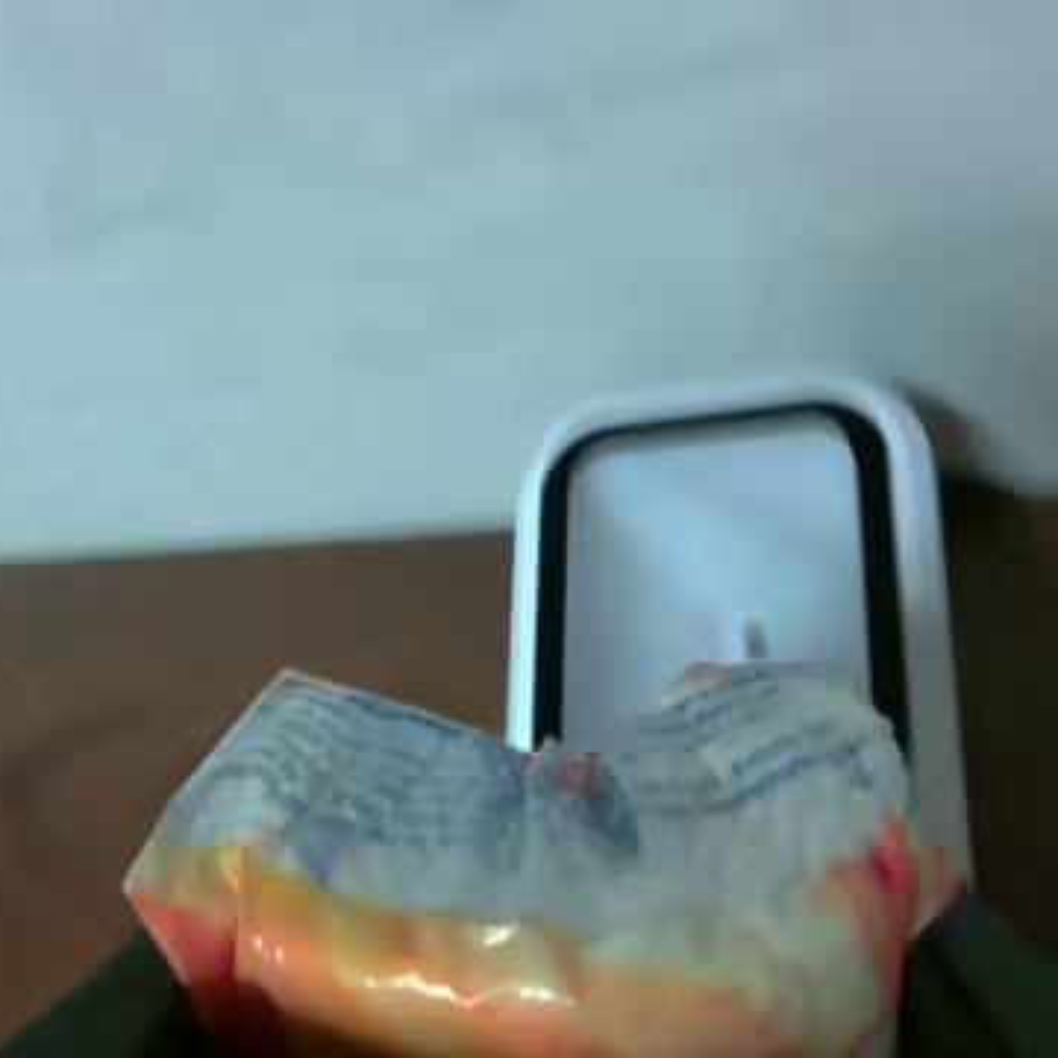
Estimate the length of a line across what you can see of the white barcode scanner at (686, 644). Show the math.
True span ≈ 8.4 cm
Edges: (510, 656), (950, 628)
Apparent span = √((950 − 510)² + (656 − 628)²) = 441 px
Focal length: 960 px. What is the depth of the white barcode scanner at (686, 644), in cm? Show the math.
Distance = focal length × true span ÷ apparent span = 960 × 8.4 ÷ 441 = 18.3 cm
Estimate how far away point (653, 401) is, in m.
0.210
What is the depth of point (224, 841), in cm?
6.7
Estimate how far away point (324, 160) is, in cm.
22.9
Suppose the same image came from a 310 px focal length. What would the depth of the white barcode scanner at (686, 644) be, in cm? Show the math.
Distance = focal length × true span ÷ apparent span = 310 × 8.4 ÷ 441 = 5.9 cm
